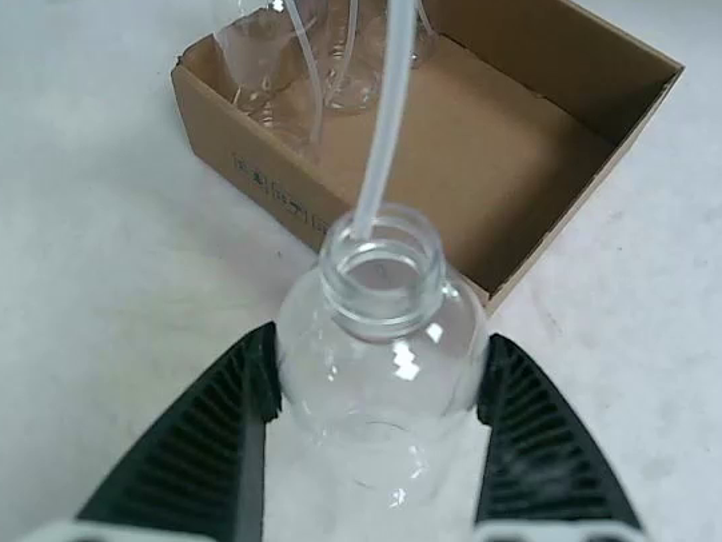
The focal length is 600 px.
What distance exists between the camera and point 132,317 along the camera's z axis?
25.0cm

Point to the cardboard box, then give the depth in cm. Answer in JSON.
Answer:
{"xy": [538, 127], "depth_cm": 32.7}

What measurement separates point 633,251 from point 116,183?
247mm

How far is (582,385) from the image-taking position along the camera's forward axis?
25.1 cm

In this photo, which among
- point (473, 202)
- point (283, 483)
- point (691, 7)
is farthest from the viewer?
point (691, 7)

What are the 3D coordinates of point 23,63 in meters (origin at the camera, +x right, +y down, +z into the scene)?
(-0.174, -0.107, 0.319)

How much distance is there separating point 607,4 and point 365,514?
351 mm

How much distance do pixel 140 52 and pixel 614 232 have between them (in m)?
0.264

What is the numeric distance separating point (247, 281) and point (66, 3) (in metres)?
0.209

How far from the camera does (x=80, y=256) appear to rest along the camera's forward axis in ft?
0.860

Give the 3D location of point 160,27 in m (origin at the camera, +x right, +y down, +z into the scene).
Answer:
(-0.111, -0.135, 0.343)

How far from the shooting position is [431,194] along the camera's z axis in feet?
0.984

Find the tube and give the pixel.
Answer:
(387, 112)

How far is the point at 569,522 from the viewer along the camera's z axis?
0.261 feet

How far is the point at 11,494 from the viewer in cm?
21.1

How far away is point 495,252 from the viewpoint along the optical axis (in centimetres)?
28.7

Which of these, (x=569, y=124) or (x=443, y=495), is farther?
(x=569, y=124)

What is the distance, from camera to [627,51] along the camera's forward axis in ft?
0.902

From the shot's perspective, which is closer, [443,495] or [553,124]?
[443,495]

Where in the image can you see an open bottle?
(387,278)
